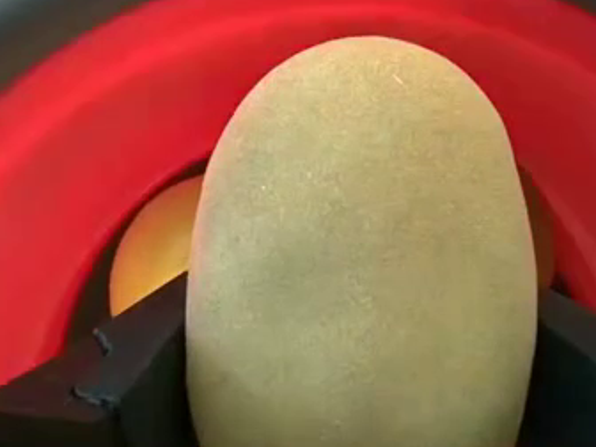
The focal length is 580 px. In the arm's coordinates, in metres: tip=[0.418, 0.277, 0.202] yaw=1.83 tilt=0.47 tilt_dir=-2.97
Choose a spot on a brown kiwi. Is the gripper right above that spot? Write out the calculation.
Brown kiwi: at (345, 231)
Spot straight below the gripper: (347, 299)
Gap right in the image ≈ -0.006 m
Gap up in the image ≈ 0.010 m
Image right, in the arm's axes = (cos(yaw), sin(yaw)) = (cos(1.83), sin(1.83)) = (-0.256, 0.967)
Image up, in the arm's axes = (-sin(yaw), cos(yaw)) = (-0.967, -0.256)
Move = gap right · image right + gap up · image up = -0.006 · (-0.256, 0.967) + 0.010 · (-0.967, -0.256) = (-0.008, -0.008) m
New position = tip + move = (0.418, 0.277) + (-0.008, -0.008) = (0.410, 0.269) m
Distance to move = √((-0.008)² + (-0.008)²) = 0.011 m
Lined up (within 0.02 m)? 0.011 < 0.02, so yes
